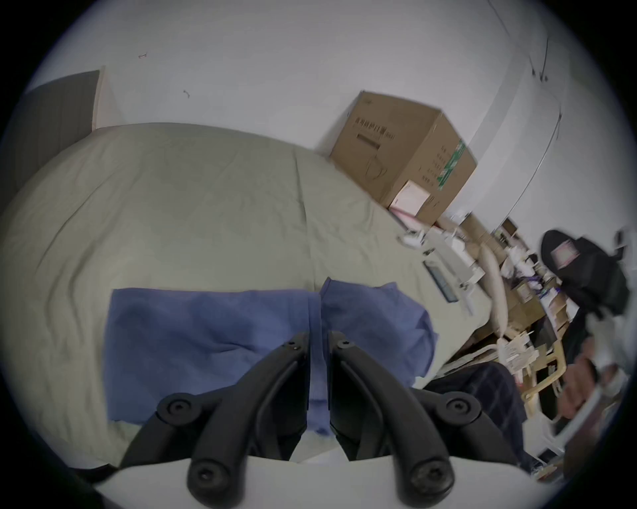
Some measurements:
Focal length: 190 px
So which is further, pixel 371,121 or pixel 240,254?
Pixel 371,121, it's more distant.
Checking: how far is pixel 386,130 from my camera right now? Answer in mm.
It's 730 mm away.
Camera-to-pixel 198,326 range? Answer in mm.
The camera is 156 mm from pixel 198,326.
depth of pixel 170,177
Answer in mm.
Maybe 301 mm.
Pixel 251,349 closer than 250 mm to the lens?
yes
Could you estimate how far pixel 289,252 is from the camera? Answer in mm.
Its depth is about 302 mm.
